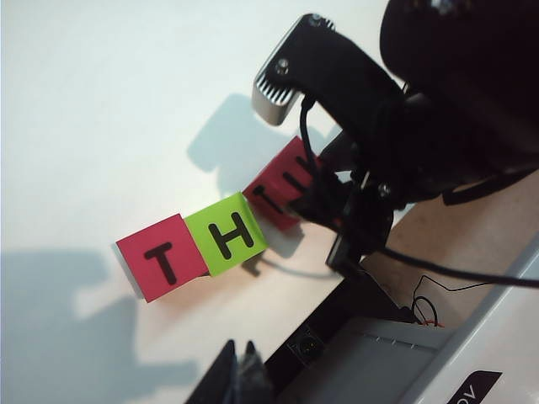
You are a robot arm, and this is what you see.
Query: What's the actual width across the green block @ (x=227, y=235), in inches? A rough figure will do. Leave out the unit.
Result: 2
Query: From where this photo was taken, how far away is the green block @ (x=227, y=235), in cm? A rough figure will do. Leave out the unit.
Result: 30
